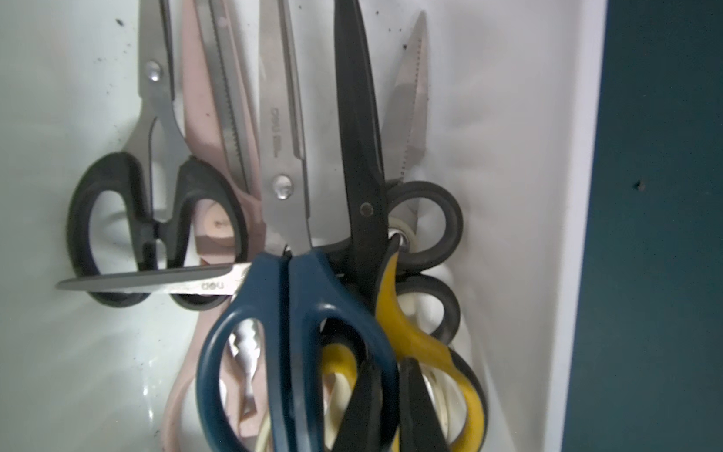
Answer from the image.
**Which is nearest the camera out of pixel <685, 28> and the white storage box near <542, 140>?**
the white storage box near <542, 140>

**Is the blue-handled scissors near <298, 321> at less than 0.2 m from the camera?**
yes

**What's the as-the-crow-flies distance from the white storage box near <542, 140> to the blue-handled scissors near <298, 321>, in metres?**
0.082 m

**What is the depth value of pixel <414, 353>, in metres?**
0.092 m

**quick check: pixel <209, 20> or pixel <523, 38> closer to cam?**
pixel <523, 38>

**Looking at this photo, is pixel <97, 218> or pixel <318, 312> farther from where the picture was taken?**
pixel <97, 218>

**What depth would a depth sensor at the camera report for pixel <293, 83>, in metres?**
0.096 m

